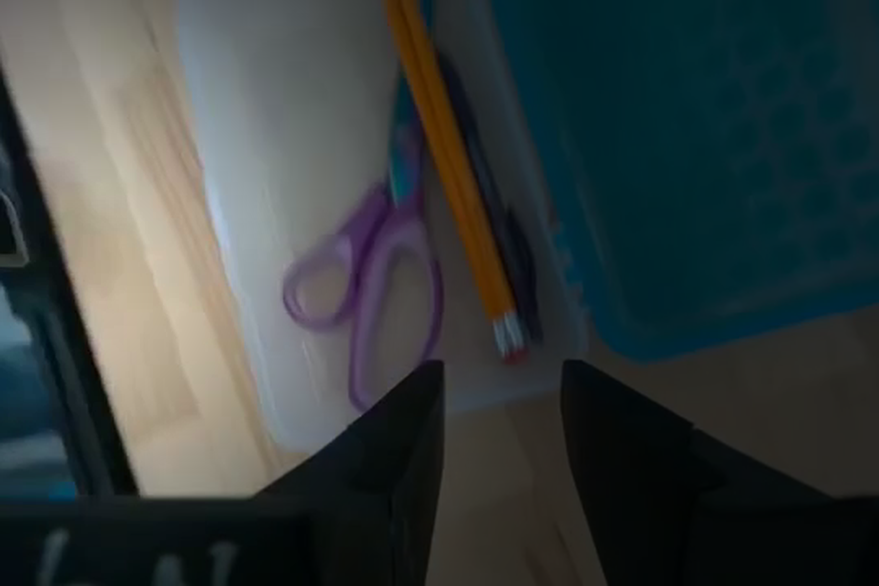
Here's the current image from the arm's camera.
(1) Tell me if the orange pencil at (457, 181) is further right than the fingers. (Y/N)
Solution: N
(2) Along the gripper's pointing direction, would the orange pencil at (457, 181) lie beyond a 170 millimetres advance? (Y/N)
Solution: N
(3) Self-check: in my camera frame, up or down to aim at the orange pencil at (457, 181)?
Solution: Up
